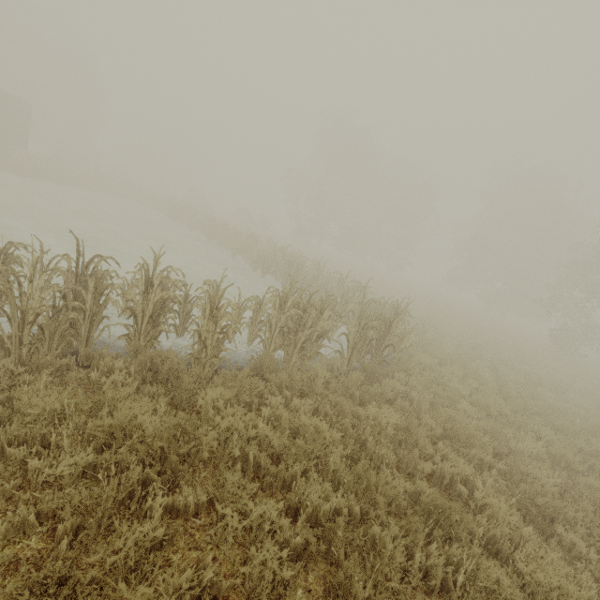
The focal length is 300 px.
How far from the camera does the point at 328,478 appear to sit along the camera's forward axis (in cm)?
398

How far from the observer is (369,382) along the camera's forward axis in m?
6.88

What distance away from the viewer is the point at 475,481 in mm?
4879

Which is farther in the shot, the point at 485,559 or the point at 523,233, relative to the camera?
the point at 523,233

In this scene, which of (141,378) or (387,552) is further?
(141,378)

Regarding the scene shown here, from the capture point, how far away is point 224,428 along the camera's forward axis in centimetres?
413

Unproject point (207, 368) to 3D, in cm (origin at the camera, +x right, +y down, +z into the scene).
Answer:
(-159, 119, 518)

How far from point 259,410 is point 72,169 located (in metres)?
33.5

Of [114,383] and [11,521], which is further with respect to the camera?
[114,383]

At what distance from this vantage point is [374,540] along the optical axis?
3.43 m

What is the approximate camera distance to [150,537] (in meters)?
2.44

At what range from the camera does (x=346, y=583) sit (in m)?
2.59

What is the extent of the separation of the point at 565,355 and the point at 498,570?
26.2 m

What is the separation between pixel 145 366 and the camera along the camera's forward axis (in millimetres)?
4867

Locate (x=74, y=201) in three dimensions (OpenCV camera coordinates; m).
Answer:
(-16.51, -7.24, 21.97)

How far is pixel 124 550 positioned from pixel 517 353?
1918 centimetres

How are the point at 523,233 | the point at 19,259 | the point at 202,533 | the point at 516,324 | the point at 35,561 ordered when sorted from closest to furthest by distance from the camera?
the point at 35,561 < the point at 202,533 < the point at 19,259 < the point at 523,233 < the point at 516,324

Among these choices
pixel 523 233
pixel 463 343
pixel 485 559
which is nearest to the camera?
pixel 485 559

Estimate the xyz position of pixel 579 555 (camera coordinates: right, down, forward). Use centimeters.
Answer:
(407, 372, 436)
